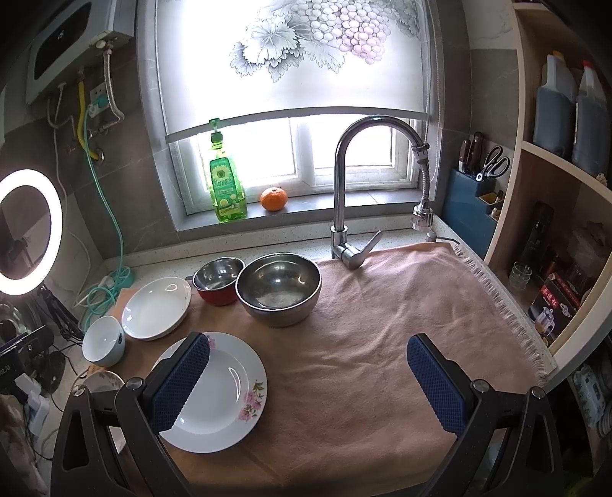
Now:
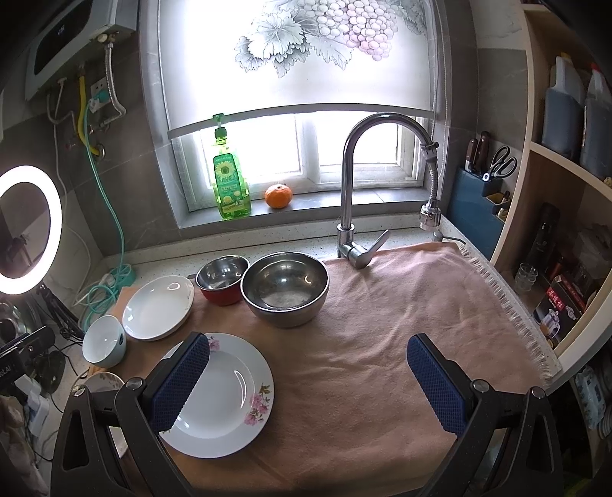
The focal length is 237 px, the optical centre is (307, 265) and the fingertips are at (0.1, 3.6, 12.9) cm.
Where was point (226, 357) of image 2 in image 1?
[221, 356]
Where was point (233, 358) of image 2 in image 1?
[228, 357]
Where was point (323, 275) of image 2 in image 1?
[315, 275]
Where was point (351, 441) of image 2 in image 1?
[343, 438]
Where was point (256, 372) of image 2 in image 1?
[250, 370]
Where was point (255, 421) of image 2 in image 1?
[249, 417]
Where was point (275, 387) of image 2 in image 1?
[268, 384]
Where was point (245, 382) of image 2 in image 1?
[240, 379]
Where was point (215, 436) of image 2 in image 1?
[210, 432]
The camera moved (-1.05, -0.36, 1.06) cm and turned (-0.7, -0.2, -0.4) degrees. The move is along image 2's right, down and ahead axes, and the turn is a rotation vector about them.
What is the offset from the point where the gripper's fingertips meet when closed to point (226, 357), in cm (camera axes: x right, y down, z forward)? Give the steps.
Match in image 1: (221, 356)
Lens distortion: too large to triangulate
Estimated depth ≈ 33.1 cm
Right of the camera ≈ -12.5 cm
Down from the camera ≈ 14.2 cm
Offset = (right, down, depth) - fingertips = (-12.5, 14.2, 33.1) - (0.1, 3.6, 12.9) = (-12.6, 10.6, 20.2) cm
If I closed now, would that point be between the fingertips? no
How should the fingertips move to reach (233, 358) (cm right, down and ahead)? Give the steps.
Match in image 1: (228, 357)
Lens distortion: small
Without the rotation = (228, 357) rotated by (0.7, 0.2, 0.4) degrees = (229, 353)
Disparity in y = 353 - 358 = -5 px, too small to triangulate
Estimated depth ≈ 32.8 cm
Right of the camera ≈ -11.3 cm
Down from the camera ≈ 14.1 cm
Offset = (right, down, depth) - fingertips = (-11.3, 14.1, 32.8) - (0.1, 3.6, 12.9) = (-11.4, 10.5, 19.9) cm
If I closed now, would that point be between the fingertips? no
